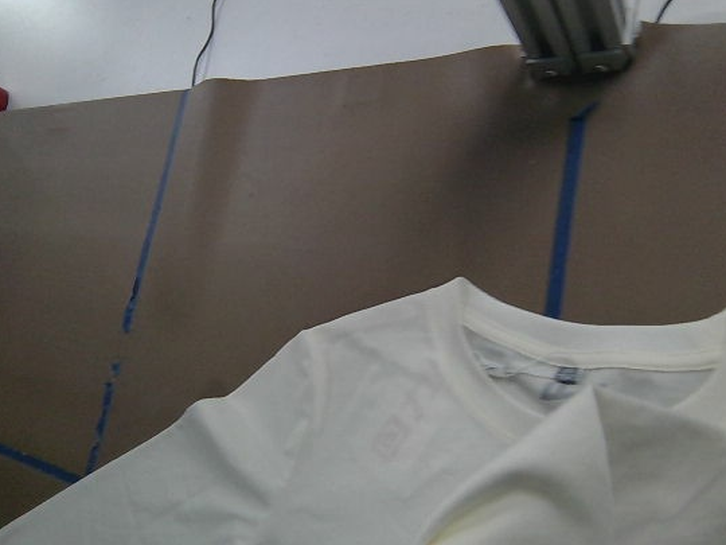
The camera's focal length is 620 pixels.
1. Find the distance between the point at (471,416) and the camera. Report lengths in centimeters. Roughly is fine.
40 cm.
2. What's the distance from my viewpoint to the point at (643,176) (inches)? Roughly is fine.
15 in.
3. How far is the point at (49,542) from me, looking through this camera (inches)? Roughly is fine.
22 in.
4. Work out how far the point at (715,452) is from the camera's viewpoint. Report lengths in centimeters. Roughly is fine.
27 cm.
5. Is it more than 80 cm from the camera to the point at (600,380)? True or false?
False.
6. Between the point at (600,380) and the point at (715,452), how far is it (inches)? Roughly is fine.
4 in.
